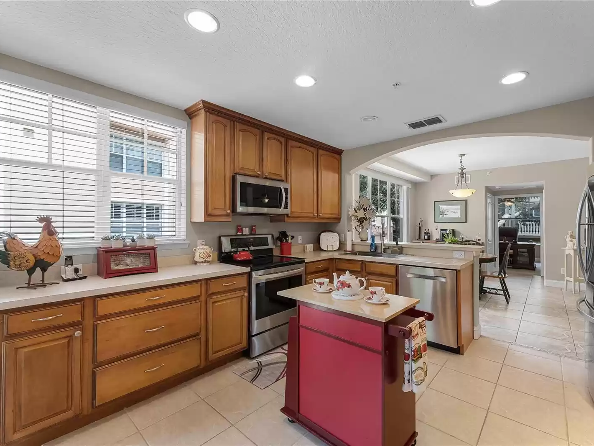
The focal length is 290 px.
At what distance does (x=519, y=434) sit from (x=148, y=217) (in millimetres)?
3393

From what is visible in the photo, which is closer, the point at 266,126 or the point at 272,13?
the point at 272,13

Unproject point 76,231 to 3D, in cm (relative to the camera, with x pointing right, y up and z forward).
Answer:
(-181, -7, 247)

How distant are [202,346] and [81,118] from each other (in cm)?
219

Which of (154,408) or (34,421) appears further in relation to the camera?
(154,408)

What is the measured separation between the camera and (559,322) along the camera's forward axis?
3677 millimetres

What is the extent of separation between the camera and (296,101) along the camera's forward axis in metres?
2.83

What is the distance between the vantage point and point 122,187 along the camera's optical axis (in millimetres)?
2738

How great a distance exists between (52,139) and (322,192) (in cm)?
299

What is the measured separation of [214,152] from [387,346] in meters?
2.42

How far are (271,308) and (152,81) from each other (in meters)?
2.37

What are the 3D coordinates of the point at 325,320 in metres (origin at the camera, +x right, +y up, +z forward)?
(0.18, -0.58, 1.72)

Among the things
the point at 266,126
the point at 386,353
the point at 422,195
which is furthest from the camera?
the point at 422,195

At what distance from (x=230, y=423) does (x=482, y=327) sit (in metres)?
3.25

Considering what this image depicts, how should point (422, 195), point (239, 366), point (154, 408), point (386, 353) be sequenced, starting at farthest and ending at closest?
point (422, 195)
point (239, 366)
point (154, 408)
point (386, 353)

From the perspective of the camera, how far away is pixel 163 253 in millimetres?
2908

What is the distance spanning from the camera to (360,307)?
5.24 feet

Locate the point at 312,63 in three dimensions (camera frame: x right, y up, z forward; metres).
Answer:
(0.12, 1.19, 2.15)

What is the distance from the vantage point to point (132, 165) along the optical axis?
280cm

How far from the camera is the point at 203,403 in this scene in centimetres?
222

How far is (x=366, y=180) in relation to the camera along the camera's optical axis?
6.19 metres

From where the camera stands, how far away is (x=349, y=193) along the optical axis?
461 centimetres
